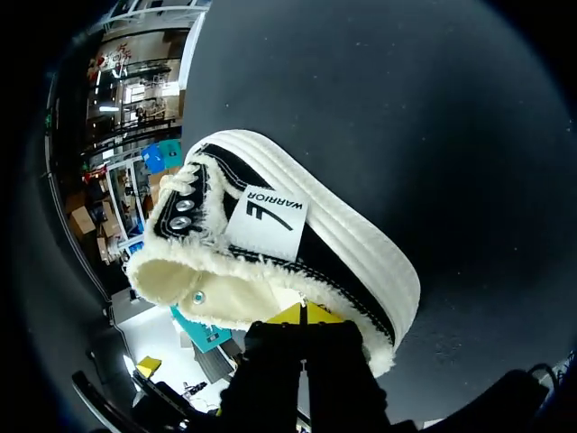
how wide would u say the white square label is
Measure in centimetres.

3.4 cm

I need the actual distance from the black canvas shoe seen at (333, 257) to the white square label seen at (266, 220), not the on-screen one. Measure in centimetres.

3.5 cm

